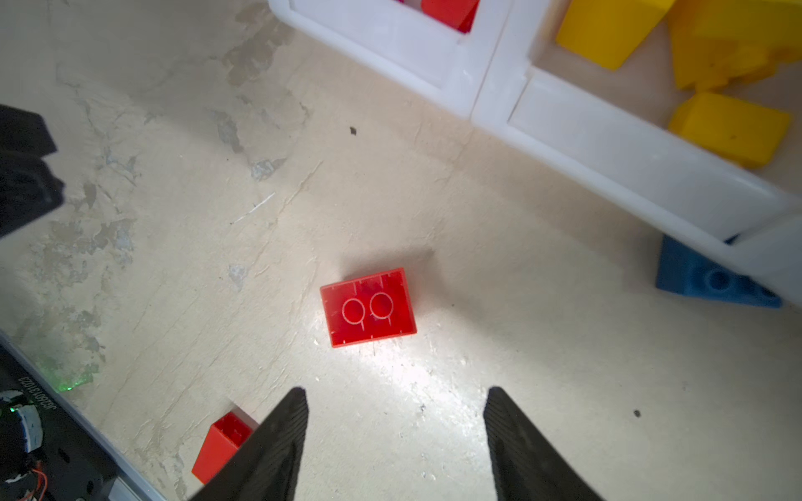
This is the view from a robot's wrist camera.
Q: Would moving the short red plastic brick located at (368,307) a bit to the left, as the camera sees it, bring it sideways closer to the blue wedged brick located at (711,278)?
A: no
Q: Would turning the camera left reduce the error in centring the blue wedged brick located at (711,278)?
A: no
